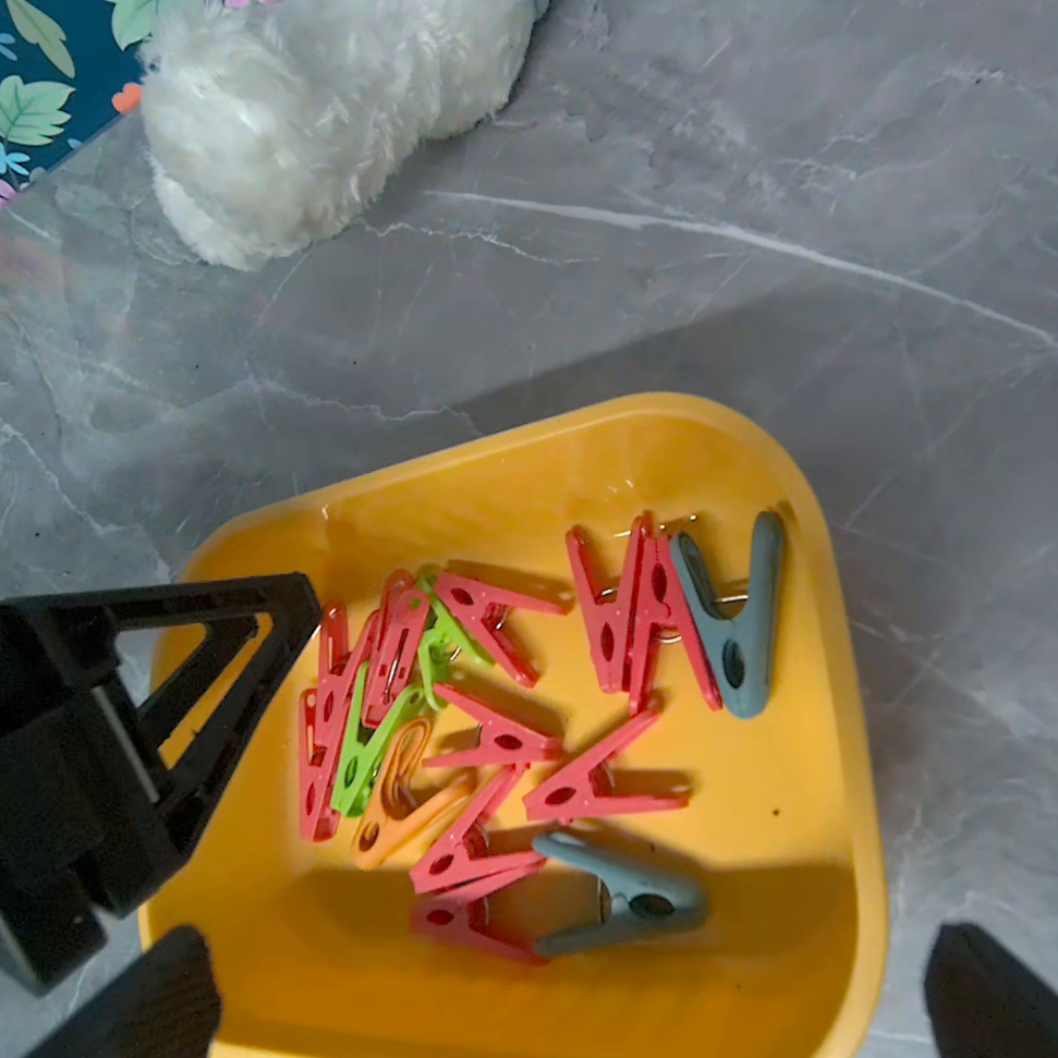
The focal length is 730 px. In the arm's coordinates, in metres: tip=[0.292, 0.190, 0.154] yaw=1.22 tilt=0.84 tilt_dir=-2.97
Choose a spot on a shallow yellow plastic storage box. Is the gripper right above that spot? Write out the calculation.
Shallow yellow plastic storage box: at (691, 1035)
Going straight down, the gripper lands at: (789, 844)
Error right in the image ≈ -0.019 m
Error up in the image ≈ -0.040 m
Image right, in the arm's axes = (cos(yaw), sin(yaw)) = (cos(1.22), sin(1.22)) = (0.344, 0.939)
Image up, in the arm's axes = (-sin(yaw), cos(yaw)) = (-0.939, 0.344)
Move = error right × image right + error up × image up = -0.019 × (0.344, 0.939) + (-0.040) × (-0.939, 0.344) = (0.031, -0.032) m
New position = tip + move = (0.292, 0.190) + (0.031, -0.032) = (0.323, 0.158) m
Distance to move = √(0.031² + (-0.032)²) = 0.045 m
Lined up (within 0.02 m)? 0.045 ≥ 0.02, so no
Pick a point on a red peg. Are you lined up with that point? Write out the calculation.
Red peg: at (574, 794)
Going straight down, the gripper lands at: (789, 844)
Error right in the image ≈ -0.065 m
Error up in the image ≈ 0.011 m
Image right, in the arm's axes = (cos(yaw), sin(yaw)) = (cos(1.22), sin(1.22)) = (0.344, 0.939)
Image up, in the arm's axes = (-sin(yaw), cos(yaw)) = (-0.939, 0.344)
Move = error right × image right + error up × image up = -0.065 × (0.344, 0.939) + 0.011 × (-0.939, 0.344) = (-0.033, -0.057) m
New position = tip + move = (0.292, 0.190) + (-0.033, -0.057) = (0.259, 0.133) m
Distance to move = √((-0.033)² + (-0.057)²) = 0.066 m
Lined up (within 0.02 m)? 0.066 ≥ 0.02, so no
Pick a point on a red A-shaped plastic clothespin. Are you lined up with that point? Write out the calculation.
Red A-shaped plastic clothespin: at (510, 744)
Going straight down, the gripper lands at: (789, 844)
Error right in the image ≈ -0.092 m
Error up in the image ≈ 0.026 m
Image right, in the arm's axes = (cos(yaw), sin(yaw)) = (cos(1.22), sin(1.22)) = (0.344, 0.939)
Image up, in the arm's axes = (-sin(yaw), cos(yaw)) = (-0.939, 0.344)
Move = error right × image right + error up × image up = -0.092 × (0.344, 0.939) + 0.026 × (-0.939, 0.344) = (-0.056, -0.077) m
New position = tip + move = (0.292, 0.190) + (-0.056, -0.077) = (0.236, 0.113) m
Distance to move = √((-0.056)² + (-0.077)²) = 0.095 m
Lined up (within 0.02 m)? 0.095 ≥ 0.02, so no
